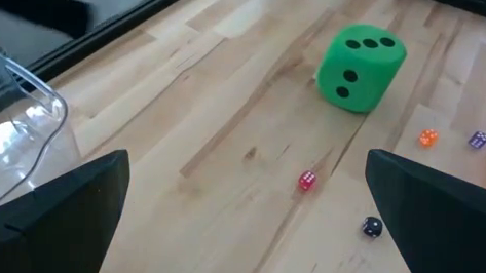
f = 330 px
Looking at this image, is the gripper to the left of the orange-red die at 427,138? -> Yes
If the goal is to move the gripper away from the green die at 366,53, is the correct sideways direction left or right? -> Left
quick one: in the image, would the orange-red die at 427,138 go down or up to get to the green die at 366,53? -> Up
